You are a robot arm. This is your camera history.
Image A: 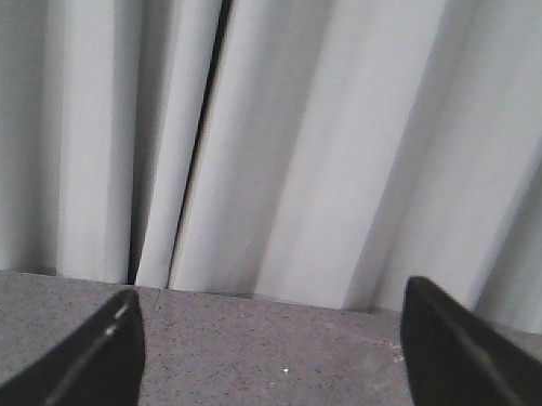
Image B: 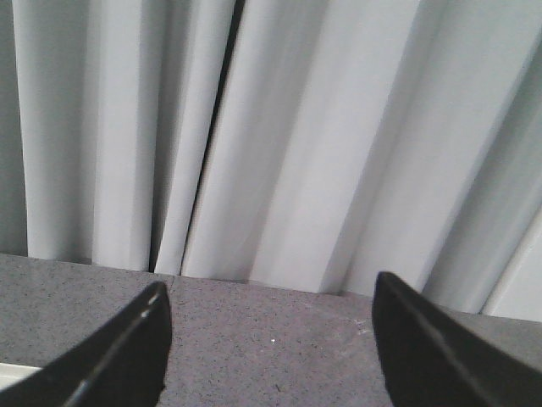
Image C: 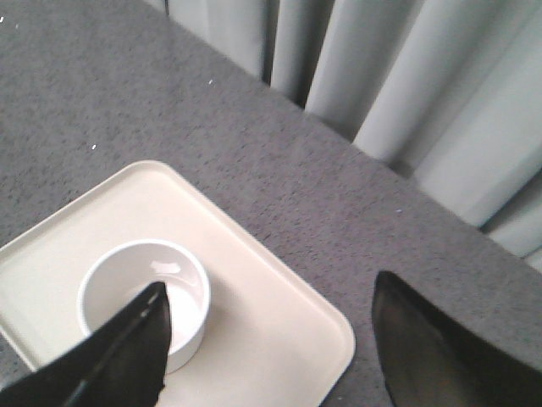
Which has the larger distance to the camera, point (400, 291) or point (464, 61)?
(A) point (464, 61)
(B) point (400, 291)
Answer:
(A) point (464, 61)
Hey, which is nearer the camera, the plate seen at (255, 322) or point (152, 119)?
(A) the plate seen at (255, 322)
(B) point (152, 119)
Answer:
(A) the plate seen at (255, 322)
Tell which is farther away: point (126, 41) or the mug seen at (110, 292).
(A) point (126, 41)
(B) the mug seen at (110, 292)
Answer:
(A) point (126, 41)
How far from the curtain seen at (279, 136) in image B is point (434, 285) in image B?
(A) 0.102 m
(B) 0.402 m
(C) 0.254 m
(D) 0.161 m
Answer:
(B) 0.402 m
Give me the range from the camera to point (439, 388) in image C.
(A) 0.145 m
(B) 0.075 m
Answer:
(B) 0.075 m
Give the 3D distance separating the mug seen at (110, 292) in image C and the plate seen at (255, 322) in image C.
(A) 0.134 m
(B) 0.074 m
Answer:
(A) 0.134 m
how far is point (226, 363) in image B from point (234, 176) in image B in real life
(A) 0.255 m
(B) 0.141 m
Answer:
(A) 0.255 m
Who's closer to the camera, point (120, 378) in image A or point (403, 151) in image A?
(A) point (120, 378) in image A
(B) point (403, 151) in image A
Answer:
(A) point (120, 378) in image A
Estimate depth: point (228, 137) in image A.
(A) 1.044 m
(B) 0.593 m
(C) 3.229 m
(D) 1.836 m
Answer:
(B) 0.593 m
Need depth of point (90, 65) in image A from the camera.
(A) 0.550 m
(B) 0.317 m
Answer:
(A) 0.550 m
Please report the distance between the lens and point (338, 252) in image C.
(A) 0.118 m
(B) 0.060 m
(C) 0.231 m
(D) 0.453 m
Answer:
(D) 0.453 m
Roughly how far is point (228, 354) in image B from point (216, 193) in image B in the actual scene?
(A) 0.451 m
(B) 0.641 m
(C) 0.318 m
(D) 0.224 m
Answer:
(D) 0.224 m
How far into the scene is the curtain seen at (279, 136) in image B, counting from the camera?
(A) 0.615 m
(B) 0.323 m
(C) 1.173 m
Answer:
(A) 0.615 m
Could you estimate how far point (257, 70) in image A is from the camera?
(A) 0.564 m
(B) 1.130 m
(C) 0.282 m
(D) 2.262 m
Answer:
(A) 0.564 m
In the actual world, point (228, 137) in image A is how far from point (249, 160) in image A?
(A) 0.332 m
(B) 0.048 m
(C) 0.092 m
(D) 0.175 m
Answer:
(B) 0.048 m
